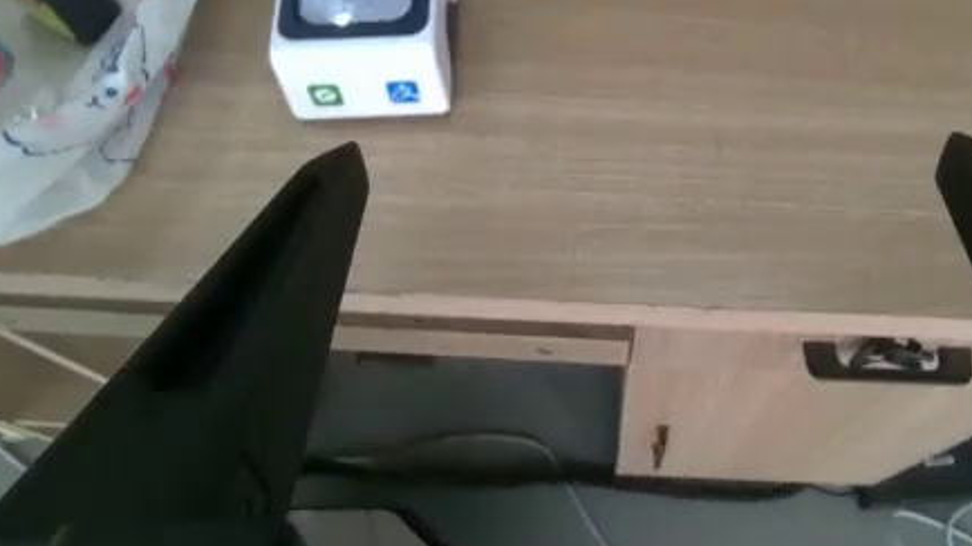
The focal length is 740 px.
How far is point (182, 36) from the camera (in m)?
0.47
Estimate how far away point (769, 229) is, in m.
0.41
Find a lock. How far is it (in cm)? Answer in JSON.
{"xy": [888, 359], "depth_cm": 46.1}
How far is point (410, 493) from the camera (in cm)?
101.1
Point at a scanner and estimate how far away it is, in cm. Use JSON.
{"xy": [361, 7], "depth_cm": 40.9}
